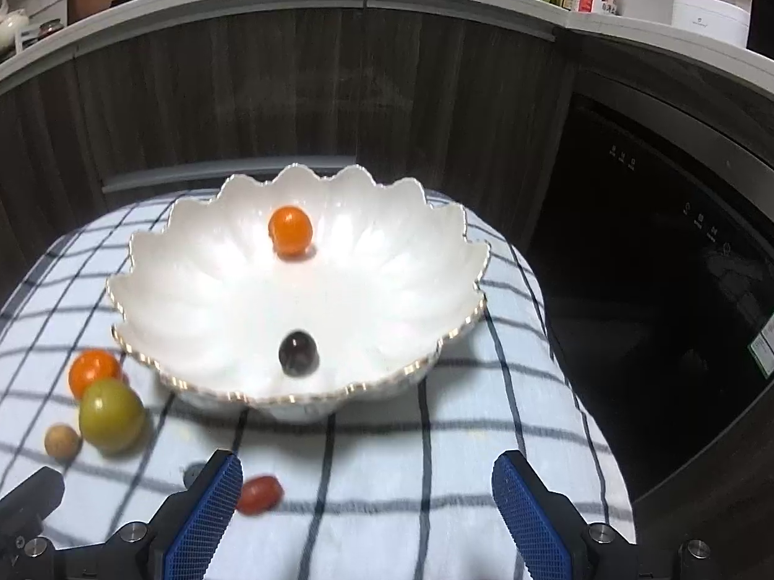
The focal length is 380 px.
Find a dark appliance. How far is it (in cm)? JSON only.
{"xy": [687, 269], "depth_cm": 34.6}
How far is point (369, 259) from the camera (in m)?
0.352
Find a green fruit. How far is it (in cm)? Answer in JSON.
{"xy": [112, 412], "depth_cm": 19.3}
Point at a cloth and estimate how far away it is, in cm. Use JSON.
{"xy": [387, 523], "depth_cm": 19.6}
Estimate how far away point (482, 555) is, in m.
0.180
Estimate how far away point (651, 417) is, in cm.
42.9
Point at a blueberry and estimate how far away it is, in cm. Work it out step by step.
Pixel: (298, 350)
Edge pixels: (294, 330), (300, 376)
Span in the image = √((300 − 294)² + (376 − 330)²) = 46 px
Actual span ≈ 3.1 cm
Distance from the camera = focal length × actual span ÷ span in the image = 380 × 3.1 ÷ 46 = 25.6 cm
